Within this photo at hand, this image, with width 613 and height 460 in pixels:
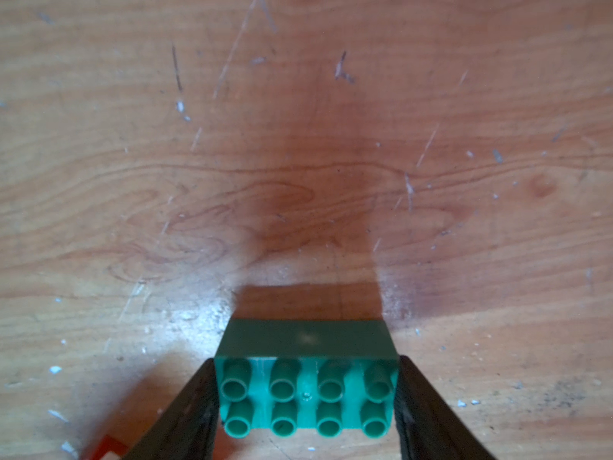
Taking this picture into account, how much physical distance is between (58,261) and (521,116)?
0.582ft

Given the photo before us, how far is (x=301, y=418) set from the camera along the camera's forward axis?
0.09m

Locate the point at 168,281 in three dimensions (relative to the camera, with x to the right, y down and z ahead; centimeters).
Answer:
(-5.5, 1.9, 10.4)

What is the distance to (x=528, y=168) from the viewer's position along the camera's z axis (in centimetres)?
9.1

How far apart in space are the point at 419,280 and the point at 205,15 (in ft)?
0.37

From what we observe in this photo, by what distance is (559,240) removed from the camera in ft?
0.32

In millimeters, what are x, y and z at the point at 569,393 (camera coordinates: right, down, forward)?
(123, 71, 121)

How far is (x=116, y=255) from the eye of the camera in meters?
0.10

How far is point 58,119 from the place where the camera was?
3.41 inches

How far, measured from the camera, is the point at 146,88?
8.4cm

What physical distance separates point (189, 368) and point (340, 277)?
7.8cm

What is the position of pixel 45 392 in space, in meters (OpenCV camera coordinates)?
(-0.120, 0.070, 0.121)

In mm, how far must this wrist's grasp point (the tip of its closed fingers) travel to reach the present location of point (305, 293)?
27

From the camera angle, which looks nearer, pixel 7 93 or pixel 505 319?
pixel 7 93

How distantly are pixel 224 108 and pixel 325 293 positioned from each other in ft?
0.24

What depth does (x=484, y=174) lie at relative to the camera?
91 millimetres

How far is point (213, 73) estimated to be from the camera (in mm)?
82

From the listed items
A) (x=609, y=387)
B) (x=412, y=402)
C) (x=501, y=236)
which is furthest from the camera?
(x=609, y=387)

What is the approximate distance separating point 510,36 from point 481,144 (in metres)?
0.03

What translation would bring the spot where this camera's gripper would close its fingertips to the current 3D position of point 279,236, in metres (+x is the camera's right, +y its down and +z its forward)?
(-0.012, -0.047, 0.002)

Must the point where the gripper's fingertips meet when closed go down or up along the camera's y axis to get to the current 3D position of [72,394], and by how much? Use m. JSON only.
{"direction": "down", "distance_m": 0.022}

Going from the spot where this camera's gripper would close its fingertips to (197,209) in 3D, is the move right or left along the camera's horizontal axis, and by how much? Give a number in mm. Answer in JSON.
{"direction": "left", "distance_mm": 42}

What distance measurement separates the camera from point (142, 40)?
0.08 m

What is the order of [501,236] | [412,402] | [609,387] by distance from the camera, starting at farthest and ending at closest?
1. [609,387]
2. [501,236]
3. [412,402]

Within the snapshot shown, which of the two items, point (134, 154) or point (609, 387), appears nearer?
point (134, 154)

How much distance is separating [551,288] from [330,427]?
102 mm
